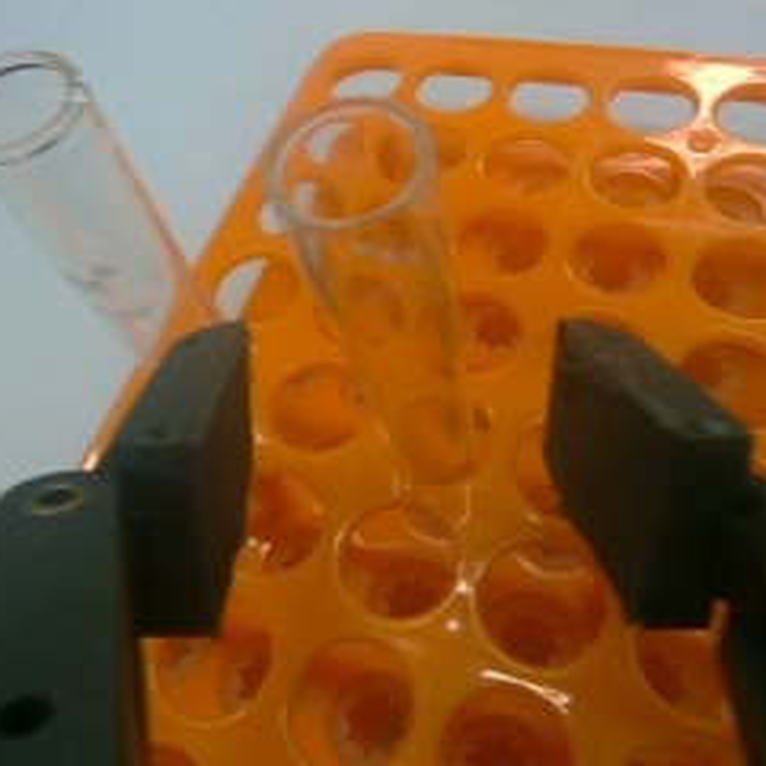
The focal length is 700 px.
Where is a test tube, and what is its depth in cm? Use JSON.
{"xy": [23, 122], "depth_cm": 7.3}
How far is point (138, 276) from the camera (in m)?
0.092
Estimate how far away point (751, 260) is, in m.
0.132
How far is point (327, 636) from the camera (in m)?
0.108
